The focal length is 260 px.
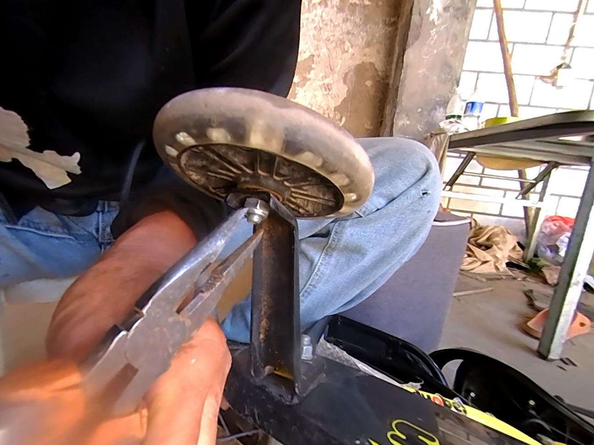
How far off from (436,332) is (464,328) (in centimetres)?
30.8

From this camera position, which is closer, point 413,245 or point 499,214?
point 413,245

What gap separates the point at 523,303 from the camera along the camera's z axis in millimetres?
887

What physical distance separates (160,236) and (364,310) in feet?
1.221

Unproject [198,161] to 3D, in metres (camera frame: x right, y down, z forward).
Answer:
(-0.049, -0.030, 0.132)

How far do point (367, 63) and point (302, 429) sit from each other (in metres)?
1.725

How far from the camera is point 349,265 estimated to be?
0.303 m

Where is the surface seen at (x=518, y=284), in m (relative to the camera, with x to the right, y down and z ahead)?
(0.872, 0.245, 1.040)

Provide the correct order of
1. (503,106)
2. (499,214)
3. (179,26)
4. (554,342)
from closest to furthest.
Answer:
(179,26), (554,342), (503,106), (499,214)

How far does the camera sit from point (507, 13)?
1.240 meters

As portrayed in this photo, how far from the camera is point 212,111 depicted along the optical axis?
0.089 metres

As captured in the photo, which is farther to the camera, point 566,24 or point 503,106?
point 503,106

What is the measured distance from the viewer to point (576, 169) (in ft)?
4.053

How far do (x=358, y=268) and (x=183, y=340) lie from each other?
0.801 feet

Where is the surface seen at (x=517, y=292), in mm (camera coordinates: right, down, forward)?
(816, 258, 975)

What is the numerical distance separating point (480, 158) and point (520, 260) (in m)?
0.527

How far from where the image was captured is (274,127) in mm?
89

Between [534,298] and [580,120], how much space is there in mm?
643

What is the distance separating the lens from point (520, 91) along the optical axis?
1.280 metres

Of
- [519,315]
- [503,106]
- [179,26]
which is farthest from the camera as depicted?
[503,106]

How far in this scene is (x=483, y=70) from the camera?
1318 millimetres

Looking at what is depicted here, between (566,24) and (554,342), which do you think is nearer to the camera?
(554,342)

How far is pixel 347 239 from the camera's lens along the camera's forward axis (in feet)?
0.938
